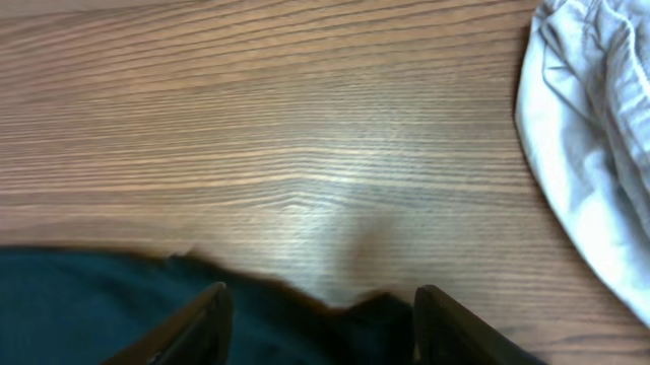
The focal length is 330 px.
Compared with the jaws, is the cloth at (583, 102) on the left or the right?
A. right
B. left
A
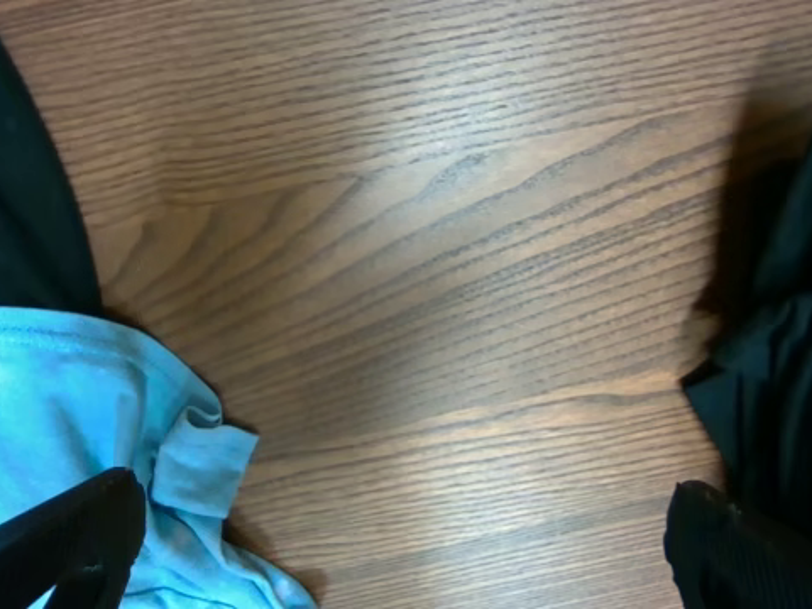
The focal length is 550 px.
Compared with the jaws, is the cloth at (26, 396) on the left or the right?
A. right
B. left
B
